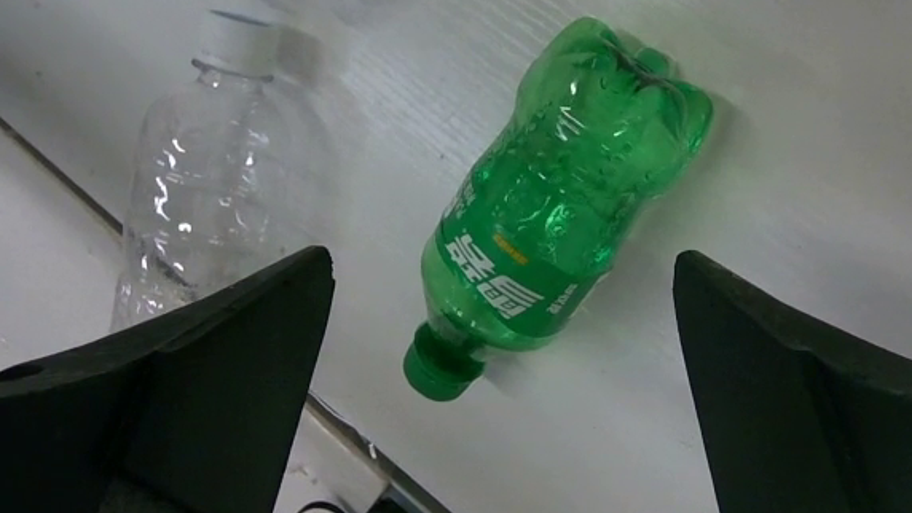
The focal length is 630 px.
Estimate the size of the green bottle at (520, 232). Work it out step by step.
Actual span: about 16.1 cm
Edge pixels: (407, 380), (659, 51)
Apparent span = sqrt((659 - 407)^2 + (380 - 51)^2) = 414 px
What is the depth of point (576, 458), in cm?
28.2
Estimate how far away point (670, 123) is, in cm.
19.0
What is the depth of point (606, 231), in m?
0.203
